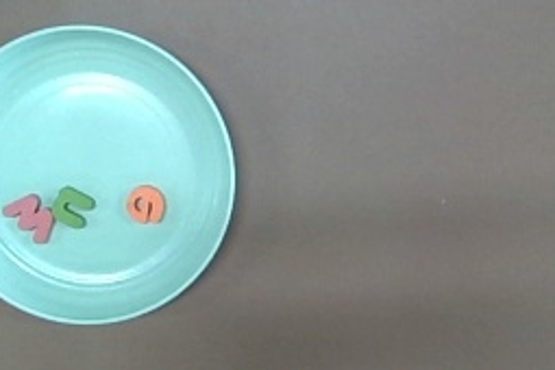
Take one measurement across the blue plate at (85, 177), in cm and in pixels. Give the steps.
True size ≈ 19.7 cm
Edges: (83, 27), (83, 323)
Size in pixels = 323 - 27 = 296 px
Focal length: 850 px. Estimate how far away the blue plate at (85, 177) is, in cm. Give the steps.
Depth = focal length * true size / size in pixels = 850 * 19.7 / 296 = 56.6 cm
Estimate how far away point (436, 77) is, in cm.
57.0
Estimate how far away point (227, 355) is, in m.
0.591
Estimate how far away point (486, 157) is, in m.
0.576
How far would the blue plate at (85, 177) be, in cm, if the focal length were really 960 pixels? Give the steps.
Depth = focal length * true size / size in pixels = 960 * 19.7 / 296 = 63.9 cm
